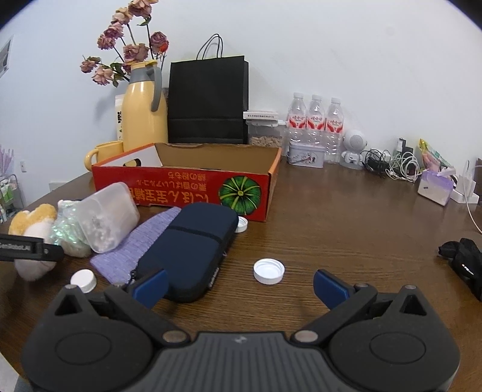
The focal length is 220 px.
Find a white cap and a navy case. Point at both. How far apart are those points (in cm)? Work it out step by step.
White cap: at (269, 271), depth: about 21.1 cm
Navy case: at (190, 250), depth: about 20.5 cm
Offset in the image plane: about 7.7 cm
Depth offset = 21.1 - 20.5 = 0.6 cm
Distance = sqrt(offset in the image plane^2 + depth offset^2) = sqrt(7.7^2 + 0.6^2) = 7.7 cm
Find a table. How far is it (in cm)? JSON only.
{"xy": [331, 229], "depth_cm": 30.4}
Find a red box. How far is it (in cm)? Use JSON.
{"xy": [187, 187], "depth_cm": 31.6}
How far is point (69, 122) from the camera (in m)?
0.819
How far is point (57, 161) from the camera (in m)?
0.931
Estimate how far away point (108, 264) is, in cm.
19.9
